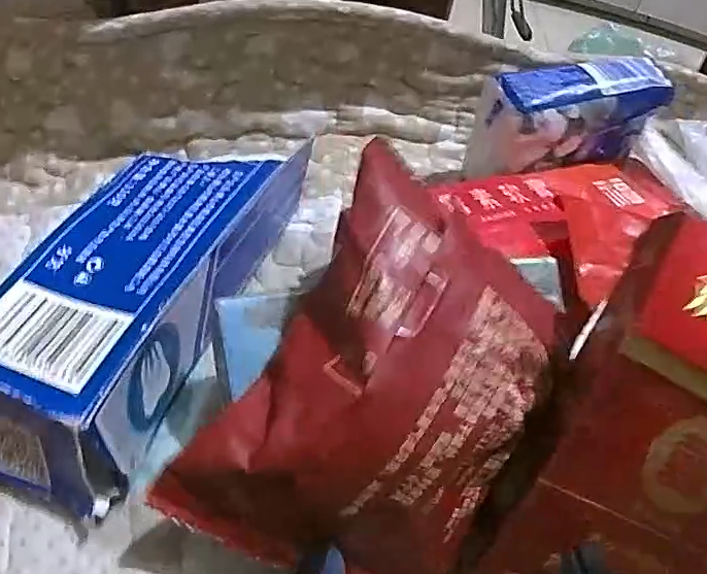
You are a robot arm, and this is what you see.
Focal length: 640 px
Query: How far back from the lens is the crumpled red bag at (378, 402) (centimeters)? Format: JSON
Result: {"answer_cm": 10.2}
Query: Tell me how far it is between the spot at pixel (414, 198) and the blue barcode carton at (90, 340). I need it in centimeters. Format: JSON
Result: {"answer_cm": 7.7}
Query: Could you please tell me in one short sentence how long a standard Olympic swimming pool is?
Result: A standard Olympic swimming pool is 50 metres long.
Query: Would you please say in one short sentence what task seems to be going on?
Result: Packaged items on a padded, bed-like surface seem to be being sorted or tidied, though the exact task isn't clear.
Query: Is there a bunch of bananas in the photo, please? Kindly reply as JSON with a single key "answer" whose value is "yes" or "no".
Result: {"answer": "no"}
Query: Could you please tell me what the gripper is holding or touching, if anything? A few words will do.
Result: Nothing clearly visible
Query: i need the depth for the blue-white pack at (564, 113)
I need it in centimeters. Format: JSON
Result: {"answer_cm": 19.6}
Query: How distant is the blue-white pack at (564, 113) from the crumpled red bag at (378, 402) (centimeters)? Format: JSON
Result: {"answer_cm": 13.7}
